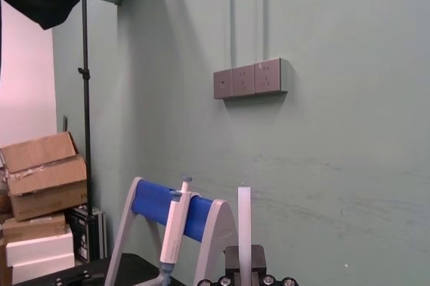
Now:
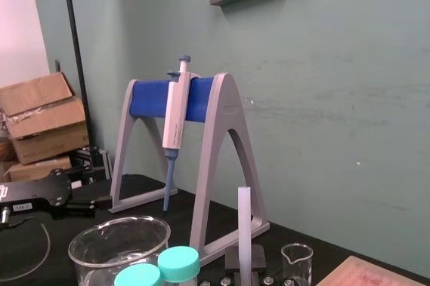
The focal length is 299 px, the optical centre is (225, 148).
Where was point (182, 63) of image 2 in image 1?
[184, 183]
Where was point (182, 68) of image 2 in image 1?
[184, 188]
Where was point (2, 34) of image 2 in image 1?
[18, 90]
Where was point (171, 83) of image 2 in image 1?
[172, 202]
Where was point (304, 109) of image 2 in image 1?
[296, 205]
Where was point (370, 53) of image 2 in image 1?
[356, 166]
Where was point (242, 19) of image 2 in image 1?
[242, 115]
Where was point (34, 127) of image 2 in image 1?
[34, 185]
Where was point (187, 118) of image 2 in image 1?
[184, 233]
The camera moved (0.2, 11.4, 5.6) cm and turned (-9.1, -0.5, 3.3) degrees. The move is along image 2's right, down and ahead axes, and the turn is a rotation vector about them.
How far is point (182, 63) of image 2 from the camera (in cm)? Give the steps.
In image 1: (184, 183)
Lens distortion: small
Corrected for the turn = (184, 183) rotated by (9.1, 0.5, -3.3) degrees = (188, 138)
Disparity in y = 138 - 63 = 75 px
Pixels from centre = 138 - 148 = -10 px
Depth = (focal length * move down - pixels from centre * move ahead) / disparity = (299 * 11.4 - (-10) * 5.6) / 75 = (3408.6 - (-56)) / 75 = 3464.6 / 75 = 46.2 cm
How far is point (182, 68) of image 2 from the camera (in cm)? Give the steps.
In image 1: (184, 188)
Lens distortion: small
Corrected for the turn = (184, 188) rotated by (9.1, 0.5, -3.3) degrees = (188, 142)
Disparity in y = 142 - 68 = 74 px
Pixels from centre = 142 - 148 = -6 px
Depth = (focal length * move down - pixels from centre * move ahead) / disparity = (299 * 11.4 - (-6) * 5.6) / 74 = (3408.6 - (-33.6)) / 74 = 3442.2 / 74 = 46.5 cm
